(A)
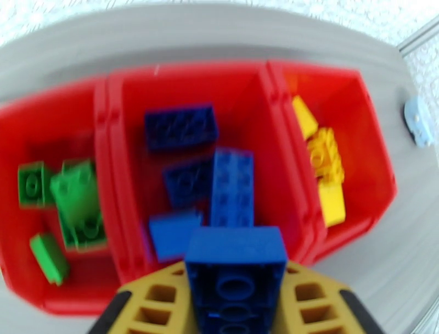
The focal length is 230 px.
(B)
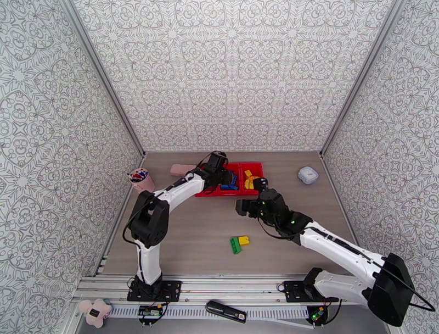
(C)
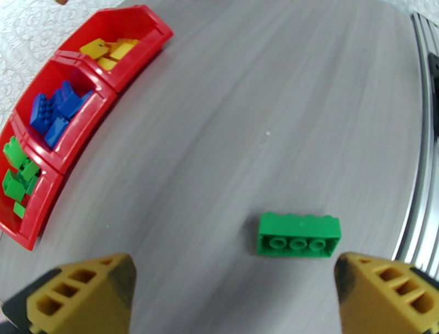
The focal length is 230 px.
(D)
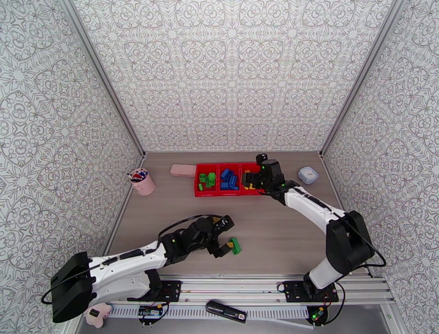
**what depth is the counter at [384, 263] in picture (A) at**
I'd estimate 25.9cm.

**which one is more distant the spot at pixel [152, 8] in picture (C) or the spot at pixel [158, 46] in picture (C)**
That would be the spot at pixel [152, 8] in picture (C).

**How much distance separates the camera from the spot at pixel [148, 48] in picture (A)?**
22.8cm.

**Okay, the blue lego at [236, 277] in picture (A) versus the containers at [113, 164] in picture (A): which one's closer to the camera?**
I'd say the blue lego.

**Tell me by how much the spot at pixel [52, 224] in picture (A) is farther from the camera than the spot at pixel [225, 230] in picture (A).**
The spot at pixel [52, 224] in picture (A) sits 8.3cm further back.

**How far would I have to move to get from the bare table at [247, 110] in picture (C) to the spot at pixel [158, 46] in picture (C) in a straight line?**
They're about 15.9cm apart.

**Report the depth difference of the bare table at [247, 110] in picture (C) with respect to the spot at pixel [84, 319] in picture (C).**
Estimated 19.6cm.

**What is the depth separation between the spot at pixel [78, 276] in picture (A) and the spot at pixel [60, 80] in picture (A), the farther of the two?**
Something like 3.3cm.

